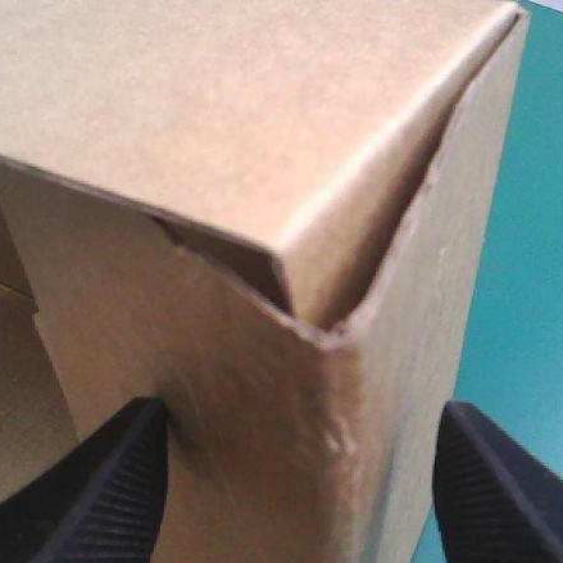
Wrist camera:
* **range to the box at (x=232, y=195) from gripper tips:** 6.0 cm
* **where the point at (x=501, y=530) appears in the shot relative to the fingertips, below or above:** below
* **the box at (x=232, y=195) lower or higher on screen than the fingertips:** higher
